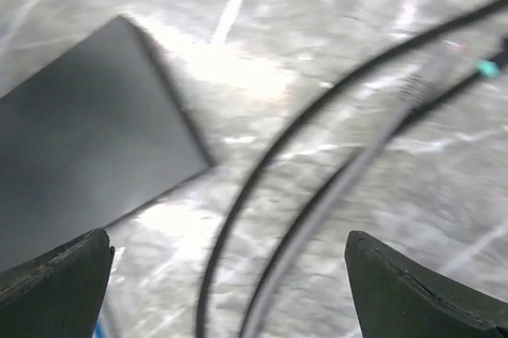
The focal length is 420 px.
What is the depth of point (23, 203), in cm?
25.5
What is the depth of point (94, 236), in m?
0.135
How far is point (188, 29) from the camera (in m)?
0.253
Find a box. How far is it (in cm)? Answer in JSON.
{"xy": [68, 164], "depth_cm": 24.7}
